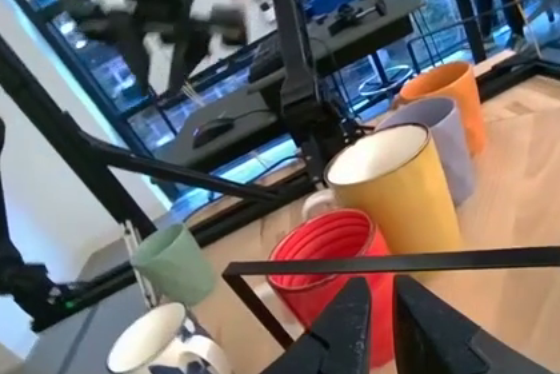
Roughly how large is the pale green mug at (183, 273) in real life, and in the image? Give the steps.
True size ≈ 12.0 cm
Edges: (149, 236), (204, 296)
Size in the image = sqrt((204 - 149)^2 + (296 - 236)^2) = 81 px
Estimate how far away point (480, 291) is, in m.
0.349
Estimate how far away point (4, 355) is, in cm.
270.1
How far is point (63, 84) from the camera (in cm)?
309.5
